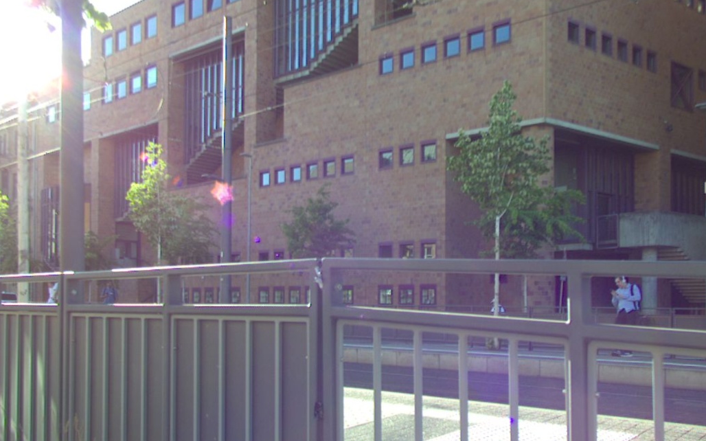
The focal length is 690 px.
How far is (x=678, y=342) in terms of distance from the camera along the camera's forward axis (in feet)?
43.4

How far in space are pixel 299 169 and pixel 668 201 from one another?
18225mm

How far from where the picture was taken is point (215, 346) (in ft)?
55.4

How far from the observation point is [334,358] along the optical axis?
14.5 m

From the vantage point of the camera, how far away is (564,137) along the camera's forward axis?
1214 inches

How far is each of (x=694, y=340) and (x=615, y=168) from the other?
2154 cm

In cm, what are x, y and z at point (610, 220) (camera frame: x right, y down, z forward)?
(1202, 4, 3270)

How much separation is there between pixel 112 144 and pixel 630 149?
35.4 metres

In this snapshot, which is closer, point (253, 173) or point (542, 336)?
point (542, 336)

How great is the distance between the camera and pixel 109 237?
4987cm

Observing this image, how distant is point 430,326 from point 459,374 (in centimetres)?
419

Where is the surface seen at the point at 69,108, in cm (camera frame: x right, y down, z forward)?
(-130, -50, 314)

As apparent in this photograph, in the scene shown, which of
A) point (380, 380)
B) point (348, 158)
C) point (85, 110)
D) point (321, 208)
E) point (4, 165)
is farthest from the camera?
point (4, 165)

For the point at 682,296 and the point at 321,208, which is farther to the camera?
the point at 682,296

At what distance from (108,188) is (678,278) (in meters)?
37.9

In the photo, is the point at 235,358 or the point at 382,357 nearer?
the point at 382,357

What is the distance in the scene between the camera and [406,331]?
17.0 m

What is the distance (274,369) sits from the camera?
43.4 feet

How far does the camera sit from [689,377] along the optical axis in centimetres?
1027

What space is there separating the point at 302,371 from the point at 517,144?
20.7 ft

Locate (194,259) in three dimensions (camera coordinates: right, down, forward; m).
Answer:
(-0.50, 0.12, 2.14)

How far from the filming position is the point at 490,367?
1227 cm

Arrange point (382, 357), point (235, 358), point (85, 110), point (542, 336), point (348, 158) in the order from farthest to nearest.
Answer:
point (348, 158) → point (235, 358) → point (542, 336) → point (382, 357) → point (85, 110)
